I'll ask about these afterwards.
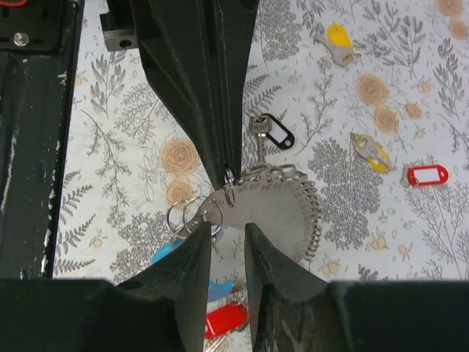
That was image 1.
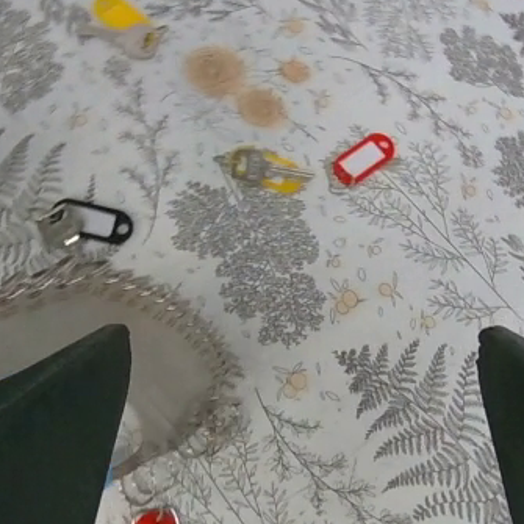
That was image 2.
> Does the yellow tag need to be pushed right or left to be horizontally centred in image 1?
Left.
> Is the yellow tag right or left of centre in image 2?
Left.
